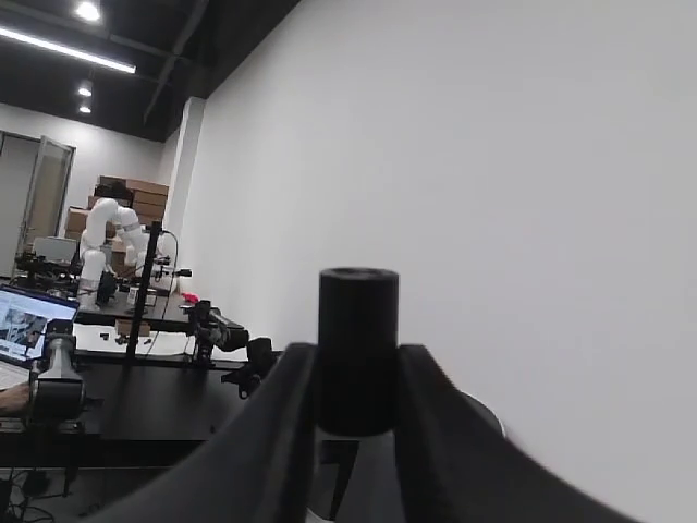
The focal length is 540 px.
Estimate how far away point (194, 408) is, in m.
1.67
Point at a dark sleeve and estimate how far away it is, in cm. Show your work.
Location: (357, 311)
Endpoints: (356, 436), (358, 268)
Span in pixels = √((358 − 356)² + (436 − 268)²) = 168 px
Actual span ≈ 3.5 cm
Distance = focal length × actual span / span in pixels = 540 × 3.5 / 168 = 11.2 cm
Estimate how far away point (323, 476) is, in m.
1.56
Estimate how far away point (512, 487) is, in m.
0.07
